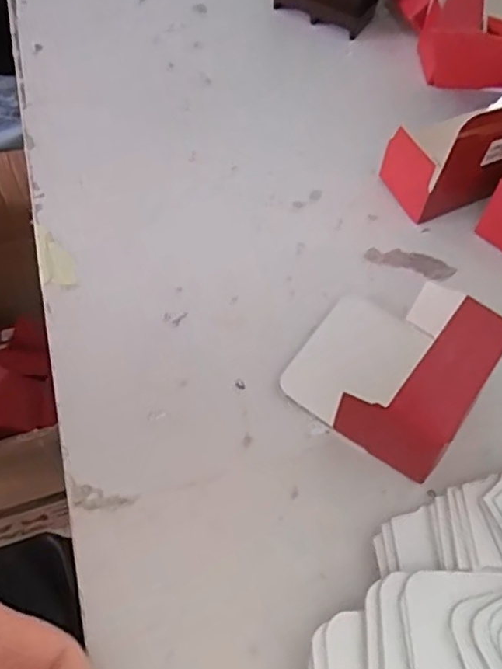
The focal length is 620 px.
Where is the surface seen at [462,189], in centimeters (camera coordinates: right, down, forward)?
(15.6, -10.7, 44.6)

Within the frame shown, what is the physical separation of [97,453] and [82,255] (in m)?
0.150

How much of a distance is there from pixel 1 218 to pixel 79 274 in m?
0.643

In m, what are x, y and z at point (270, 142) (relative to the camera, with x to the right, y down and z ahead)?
(0.016, -0.159, 0.504)

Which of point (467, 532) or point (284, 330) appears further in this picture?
point (284, 330)

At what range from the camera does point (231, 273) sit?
17.12 inches

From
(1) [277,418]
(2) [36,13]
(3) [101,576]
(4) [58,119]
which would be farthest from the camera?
(2) [36,13]

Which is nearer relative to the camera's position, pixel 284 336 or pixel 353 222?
pixel 284 336

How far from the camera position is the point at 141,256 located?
0.441 m

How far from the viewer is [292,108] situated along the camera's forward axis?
1.753 feet

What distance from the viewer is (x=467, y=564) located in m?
0.325

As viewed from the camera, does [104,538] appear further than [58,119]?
No

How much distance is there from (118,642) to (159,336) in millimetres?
178

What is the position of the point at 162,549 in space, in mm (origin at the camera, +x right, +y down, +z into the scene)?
(-48, 116, 338)

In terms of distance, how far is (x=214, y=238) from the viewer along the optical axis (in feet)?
1.480

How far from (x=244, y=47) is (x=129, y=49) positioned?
0.105 metres

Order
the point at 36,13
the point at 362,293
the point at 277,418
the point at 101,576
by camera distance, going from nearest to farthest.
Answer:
the point at 101,576, the point at 277,418, the point at 362,293, the point at 36,13

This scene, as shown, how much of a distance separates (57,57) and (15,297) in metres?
0.650

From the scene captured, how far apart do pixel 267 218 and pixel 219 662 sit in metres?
0.292

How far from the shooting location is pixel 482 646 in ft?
0.987

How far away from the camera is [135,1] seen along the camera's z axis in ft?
1.905

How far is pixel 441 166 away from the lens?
1.344 feet

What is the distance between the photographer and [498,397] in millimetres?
396
